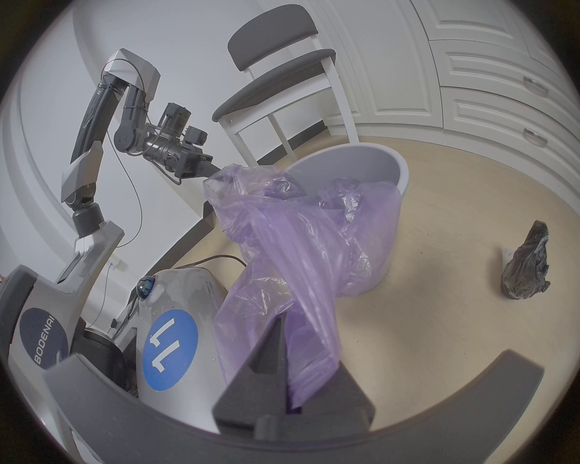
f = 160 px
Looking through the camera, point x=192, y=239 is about 85.8 cm away.
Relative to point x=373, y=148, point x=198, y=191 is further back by 77.4 cm.
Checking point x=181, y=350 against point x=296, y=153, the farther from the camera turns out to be point x=296, y=153.
